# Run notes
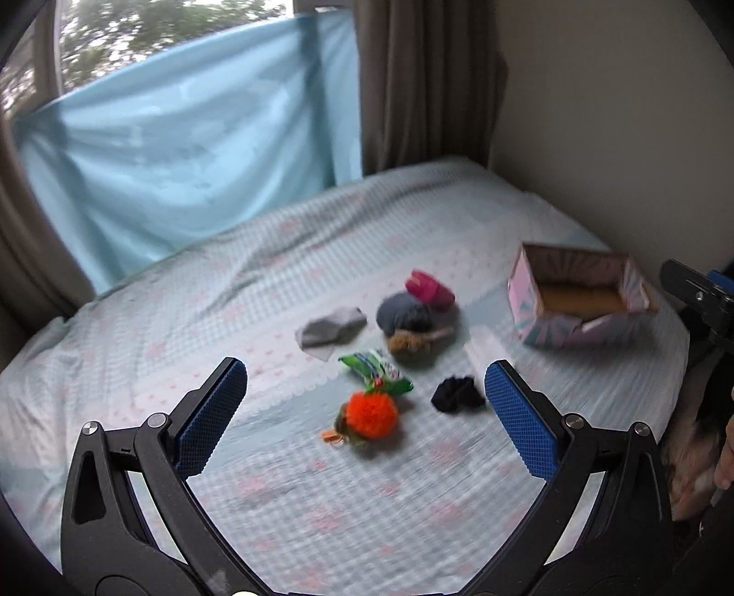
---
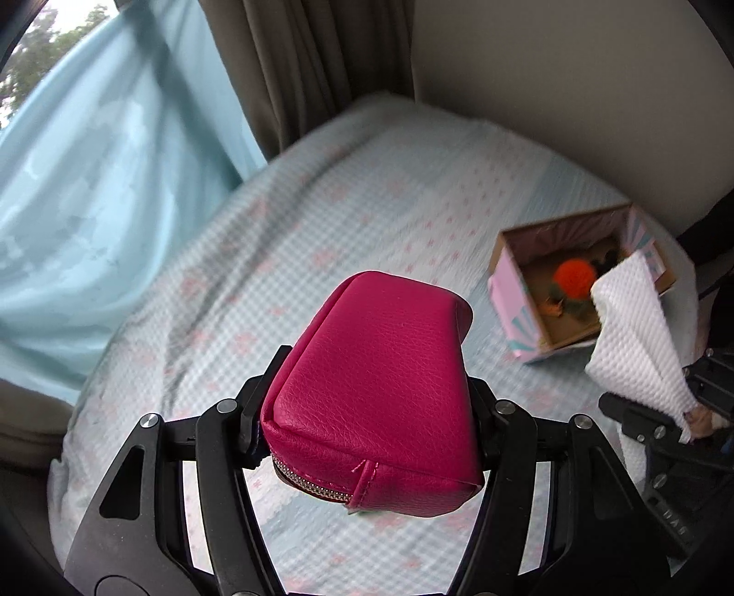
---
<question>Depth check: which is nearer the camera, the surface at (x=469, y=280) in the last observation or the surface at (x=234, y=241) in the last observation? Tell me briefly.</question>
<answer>Looks like the surface at (x=469, y=280) in the last observation.</answer>
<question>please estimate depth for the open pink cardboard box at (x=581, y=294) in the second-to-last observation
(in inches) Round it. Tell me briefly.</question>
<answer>The depth is 20 inches.</answer>
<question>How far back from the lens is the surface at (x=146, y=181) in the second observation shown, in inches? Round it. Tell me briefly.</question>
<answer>Its depth is about 23 inches.</answer>
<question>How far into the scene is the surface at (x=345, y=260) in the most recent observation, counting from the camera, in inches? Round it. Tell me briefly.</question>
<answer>It's about 19 inches away.</answer>
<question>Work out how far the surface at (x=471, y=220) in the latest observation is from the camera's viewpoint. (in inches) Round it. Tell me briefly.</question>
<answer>It's roughly 19 inches from the lens.</answer>
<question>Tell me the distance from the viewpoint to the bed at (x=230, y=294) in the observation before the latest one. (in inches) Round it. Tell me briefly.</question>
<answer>Looks like 23 inches.</answer>
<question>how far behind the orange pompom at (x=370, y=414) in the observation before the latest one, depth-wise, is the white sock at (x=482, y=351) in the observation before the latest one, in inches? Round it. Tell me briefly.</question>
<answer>4 inches.</answer>
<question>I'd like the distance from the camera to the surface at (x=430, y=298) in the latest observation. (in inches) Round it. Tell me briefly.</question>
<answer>I'd say 5 inches.</answer>
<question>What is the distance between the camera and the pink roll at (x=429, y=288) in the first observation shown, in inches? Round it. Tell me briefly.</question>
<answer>Close to 18 inches.</answer>
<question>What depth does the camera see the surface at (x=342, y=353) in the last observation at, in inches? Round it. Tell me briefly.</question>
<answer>Somewhere near 3 inches.</answer>
